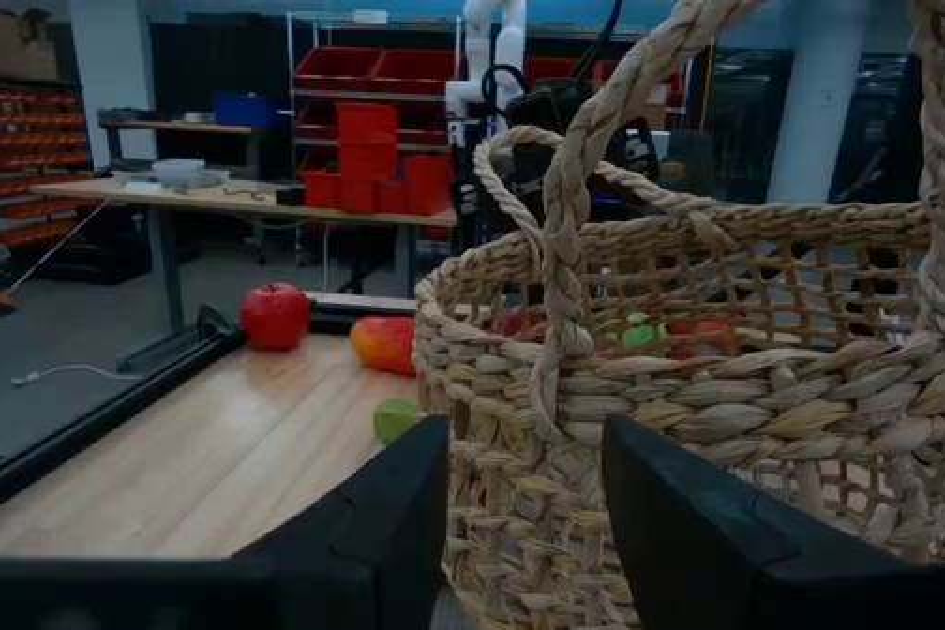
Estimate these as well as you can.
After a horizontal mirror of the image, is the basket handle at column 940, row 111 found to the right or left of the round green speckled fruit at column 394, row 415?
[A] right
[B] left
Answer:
B
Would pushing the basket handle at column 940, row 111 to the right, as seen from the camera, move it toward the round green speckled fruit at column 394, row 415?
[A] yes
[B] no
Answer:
B
